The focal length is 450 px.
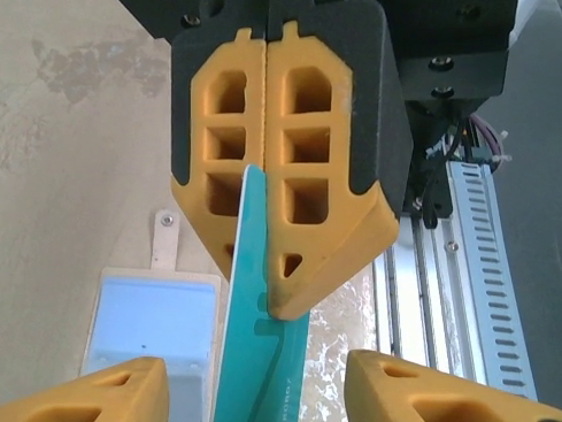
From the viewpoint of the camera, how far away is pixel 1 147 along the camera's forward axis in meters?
0.433

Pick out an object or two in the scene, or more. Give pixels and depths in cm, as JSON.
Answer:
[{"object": "card holder", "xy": [149, 325], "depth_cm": 36.2}]

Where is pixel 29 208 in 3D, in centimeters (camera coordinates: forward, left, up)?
(40.5, 23.7, 0.2)

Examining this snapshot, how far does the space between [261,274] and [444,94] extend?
90 mm

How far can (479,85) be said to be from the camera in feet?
0.457

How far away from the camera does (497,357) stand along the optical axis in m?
0.393

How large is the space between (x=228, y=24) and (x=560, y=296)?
17.38 inches

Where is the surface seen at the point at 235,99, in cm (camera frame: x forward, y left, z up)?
(11.0, 1.1, 2.8)

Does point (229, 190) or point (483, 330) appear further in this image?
point (483, 330)

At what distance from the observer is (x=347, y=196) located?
95mm

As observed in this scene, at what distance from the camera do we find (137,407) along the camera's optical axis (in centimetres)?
7.1

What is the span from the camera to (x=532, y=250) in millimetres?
454

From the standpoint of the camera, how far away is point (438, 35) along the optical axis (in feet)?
0.410

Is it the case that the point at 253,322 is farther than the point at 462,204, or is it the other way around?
the point at 462,204

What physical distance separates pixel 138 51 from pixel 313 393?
1.381ft

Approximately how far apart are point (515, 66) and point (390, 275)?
35.6cm

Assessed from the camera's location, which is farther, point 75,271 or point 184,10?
point 75,271

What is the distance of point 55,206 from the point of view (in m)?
0.409
